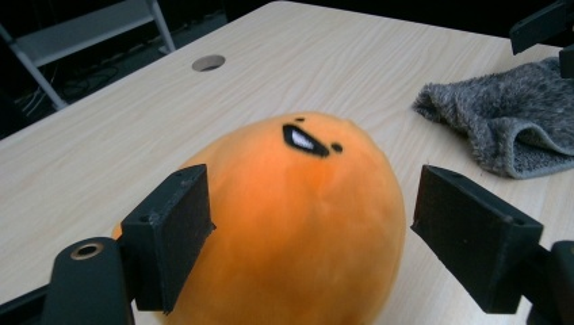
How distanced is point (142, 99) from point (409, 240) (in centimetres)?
34.9

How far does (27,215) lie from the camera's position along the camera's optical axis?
0.857ft

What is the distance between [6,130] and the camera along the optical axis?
1.25 metres

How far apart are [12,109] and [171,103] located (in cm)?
136.5

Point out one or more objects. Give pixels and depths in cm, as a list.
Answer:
- plush (298, 217): 12.0 cm

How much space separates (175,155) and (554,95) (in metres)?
0.34

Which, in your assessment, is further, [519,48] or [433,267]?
[519,48]

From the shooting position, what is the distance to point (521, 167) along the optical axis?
0.23m

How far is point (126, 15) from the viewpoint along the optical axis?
1717 mm

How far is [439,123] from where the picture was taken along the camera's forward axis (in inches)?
11.31

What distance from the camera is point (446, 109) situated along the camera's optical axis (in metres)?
0.26

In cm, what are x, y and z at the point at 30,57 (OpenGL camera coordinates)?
(-133.2, 54.6, -151.4)

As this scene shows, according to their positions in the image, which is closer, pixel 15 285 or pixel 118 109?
pixel 15 285

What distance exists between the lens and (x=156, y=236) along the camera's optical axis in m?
0.06

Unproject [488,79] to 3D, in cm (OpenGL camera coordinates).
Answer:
(19.6, 8.2, -28.5)

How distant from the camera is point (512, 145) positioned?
22.0cm

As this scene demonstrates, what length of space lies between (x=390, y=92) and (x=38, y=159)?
0.39m

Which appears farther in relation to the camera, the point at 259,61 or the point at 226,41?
the point at 226,41
